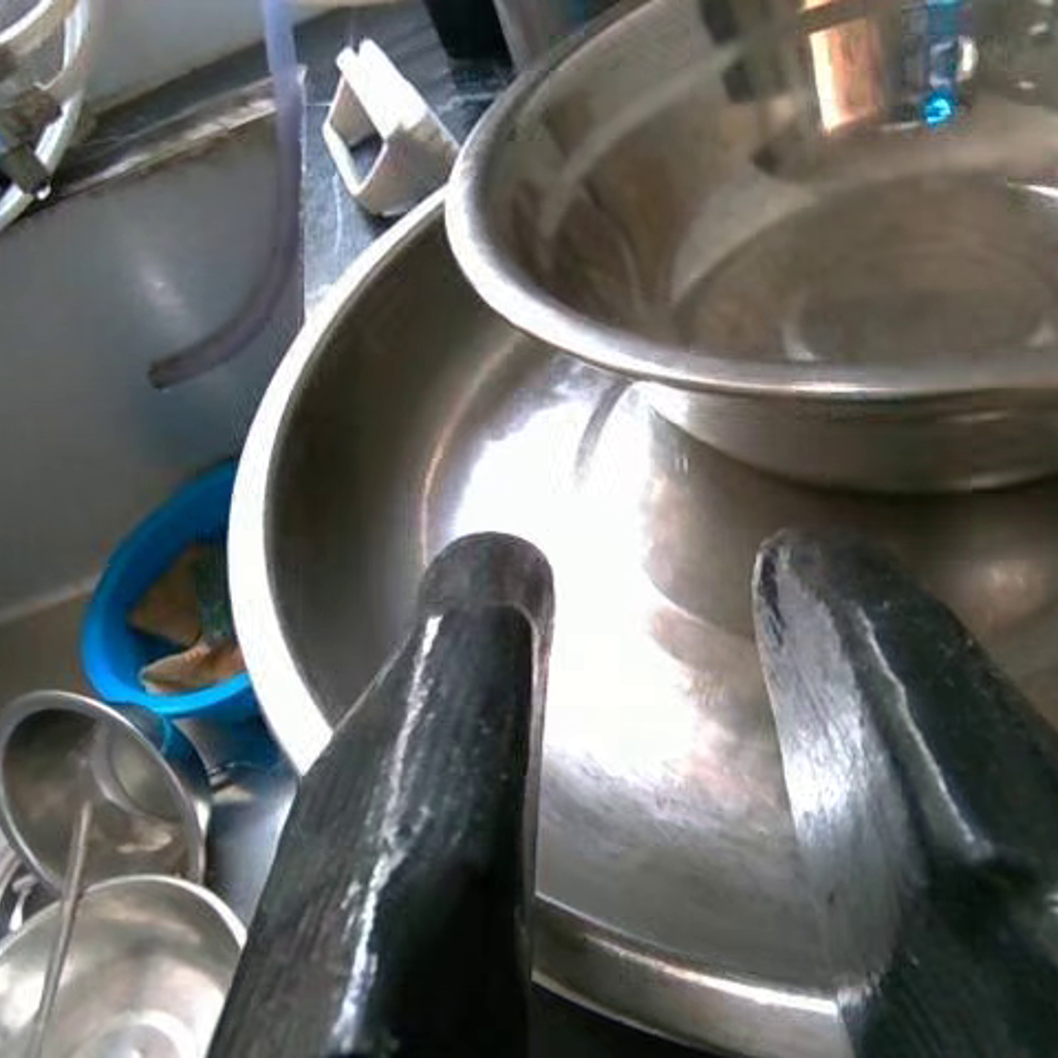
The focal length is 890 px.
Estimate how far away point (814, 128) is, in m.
0.17
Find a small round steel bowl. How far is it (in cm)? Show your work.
Location: (60, 748)
Edge pixels: (98, 702), (98, 880)
Size in pixels = 880 - 702 = 178 px
Real size ≈ 7.8 cm
Depth = focal length * real size / size in pixels = 890 * 7.8 / 178 = 39.0 cm
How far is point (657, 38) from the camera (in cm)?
16.1
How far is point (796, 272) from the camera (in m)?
0.18
